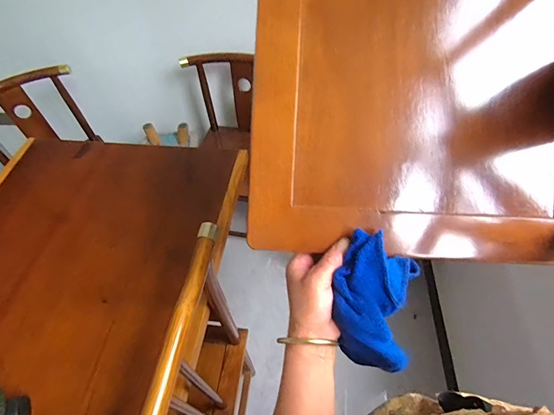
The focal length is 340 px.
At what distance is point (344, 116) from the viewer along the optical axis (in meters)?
0.39

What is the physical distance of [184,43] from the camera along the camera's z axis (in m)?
1.68

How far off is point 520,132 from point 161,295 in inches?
28.55

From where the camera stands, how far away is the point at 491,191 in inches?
24.18

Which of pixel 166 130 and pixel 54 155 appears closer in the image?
pixel 54 155

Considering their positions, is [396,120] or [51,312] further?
[51,312]

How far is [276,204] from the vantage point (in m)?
0.38

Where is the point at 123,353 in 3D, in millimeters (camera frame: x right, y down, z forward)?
(-316, 300, 695)

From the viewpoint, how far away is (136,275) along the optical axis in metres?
0.79

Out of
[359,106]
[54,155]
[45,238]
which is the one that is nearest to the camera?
[359,106]

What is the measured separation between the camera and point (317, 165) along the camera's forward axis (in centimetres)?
38.3

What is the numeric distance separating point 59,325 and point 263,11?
0.75 meters

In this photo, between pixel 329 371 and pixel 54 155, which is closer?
pixel 329 371

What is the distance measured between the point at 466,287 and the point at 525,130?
0.65 metres

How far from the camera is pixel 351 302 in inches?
13.49

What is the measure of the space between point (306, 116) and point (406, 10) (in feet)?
0.55

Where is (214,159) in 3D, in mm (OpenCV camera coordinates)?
(-201, -157, 1096)

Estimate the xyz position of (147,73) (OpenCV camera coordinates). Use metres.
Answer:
(-0.670, -0.694, 1.749)

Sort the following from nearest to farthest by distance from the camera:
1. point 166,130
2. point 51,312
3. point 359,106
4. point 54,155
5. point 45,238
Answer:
point 359,106 → point 51,312 → point 45,238 → point 54,155 → point 166,130

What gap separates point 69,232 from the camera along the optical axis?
34.19 inches

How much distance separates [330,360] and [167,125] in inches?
71.58

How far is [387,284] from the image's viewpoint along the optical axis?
0.33 m

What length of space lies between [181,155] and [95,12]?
3.495 ft
